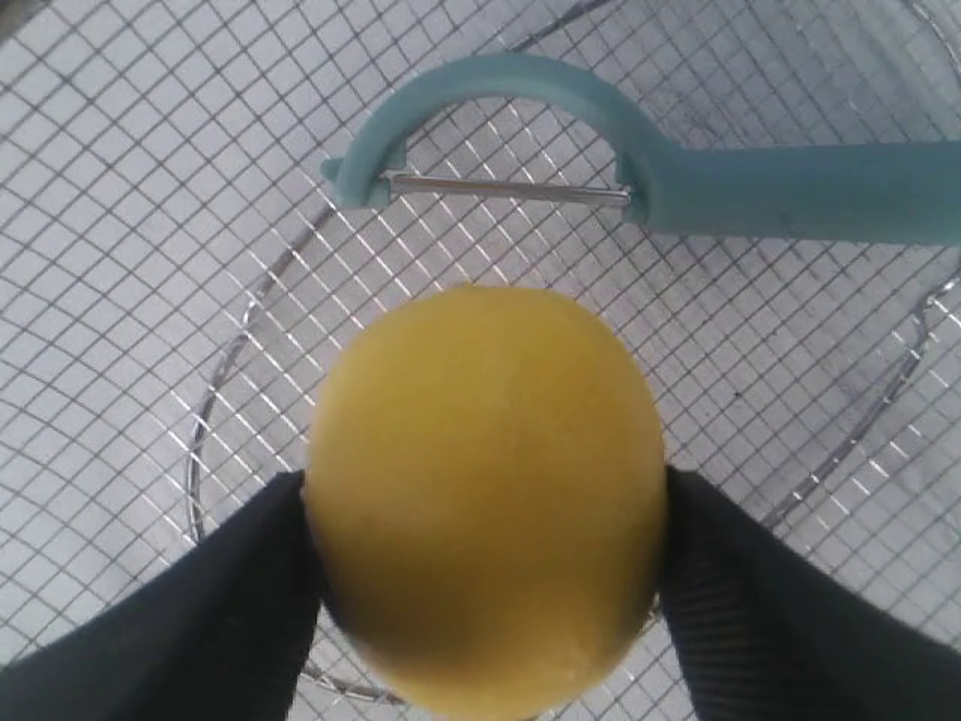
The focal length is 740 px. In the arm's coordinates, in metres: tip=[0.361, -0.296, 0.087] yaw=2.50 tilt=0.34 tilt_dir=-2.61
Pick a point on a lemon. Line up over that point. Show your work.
Lemon: at (488, 487)
Where the gripper would land: (488, 524)
Gap right in the image ≈ -0.005 m
Gap up in the image ≈ 0.013 m
Image right, in the arm's axes = (cos(yaw), sin(yaw)) = (cos(2.50), sin(2.50)) = (-0.801, 0.598)
Image up, in the arm's axes = (-sin(yaw), cos(yaw)) = (-0.598, -0.801)
Move = gap right * image right + gap up * image up = -0.005 * (-0.801, 0.598) + 0.013 * (-0.598, -0.801) = (-0.004, -0.013) m
Target = tip + move = (0.361, -0.296) + (-0.004, -0.013) = (0.357, -0.309) m
Length of the move = sqrt((-0.004)^2 + (-0.013)^2) = 0.014 m
Lined up to begin with (within 0.02 m)? 0.014 < 0.02, so yes
